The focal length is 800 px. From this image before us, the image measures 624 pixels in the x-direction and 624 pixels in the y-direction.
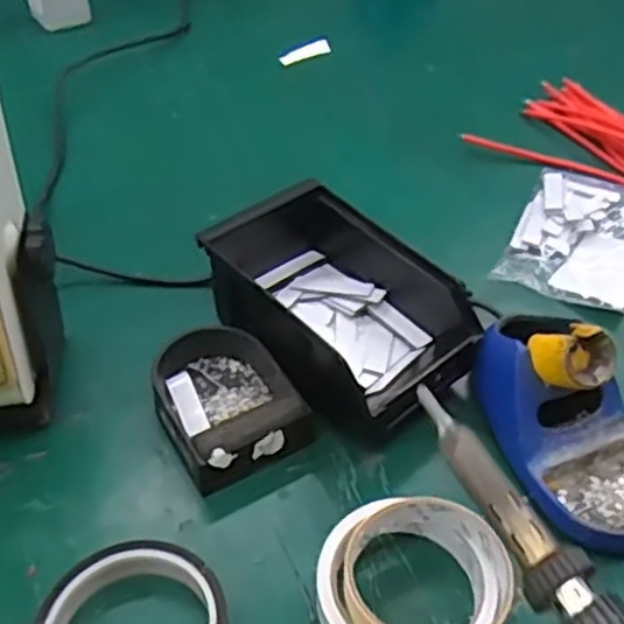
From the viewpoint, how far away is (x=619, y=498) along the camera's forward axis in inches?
17.92

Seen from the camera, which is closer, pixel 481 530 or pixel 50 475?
pixel 481 530

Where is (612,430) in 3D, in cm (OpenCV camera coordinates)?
(18.3, 7.2, 47.8)

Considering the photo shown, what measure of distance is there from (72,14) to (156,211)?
344 millimetres

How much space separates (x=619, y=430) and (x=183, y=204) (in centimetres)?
38.0

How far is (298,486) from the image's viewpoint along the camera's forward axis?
0.478 meters

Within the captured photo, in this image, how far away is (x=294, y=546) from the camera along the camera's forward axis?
45.2 cm

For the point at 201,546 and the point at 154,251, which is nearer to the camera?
the point at 201,546

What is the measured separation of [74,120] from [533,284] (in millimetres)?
429

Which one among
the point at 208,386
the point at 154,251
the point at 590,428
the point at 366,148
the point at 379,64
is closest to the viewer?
the point at 590,428

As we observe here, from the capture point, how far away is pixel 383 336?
1.765 ft

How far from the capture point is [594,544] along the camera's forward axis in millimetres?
438

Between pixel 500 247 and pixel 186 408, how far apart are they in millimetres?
276

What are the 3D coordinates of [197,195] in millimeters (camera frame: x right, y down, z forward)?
(-95, -98, 667)

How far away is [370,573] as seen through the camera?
439 millimetres

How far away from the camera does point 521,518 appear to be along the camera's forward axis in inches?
8.59

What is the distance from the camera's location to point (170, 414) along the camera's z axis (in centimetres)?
50.3

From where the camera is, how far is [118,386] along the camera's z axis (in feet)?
1.713

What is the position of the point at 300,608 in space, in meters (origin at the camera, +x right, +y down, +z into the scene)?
(-0.006, 0.155, 0.429)

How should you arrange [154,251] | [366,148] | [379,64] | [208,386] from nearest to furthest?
[208,386], [154,251], [366,148], [379,64]

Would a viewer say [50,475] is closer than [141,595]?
No

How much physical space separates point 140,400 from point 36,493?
81mm

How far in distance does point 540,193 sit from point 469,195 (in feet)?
0.196
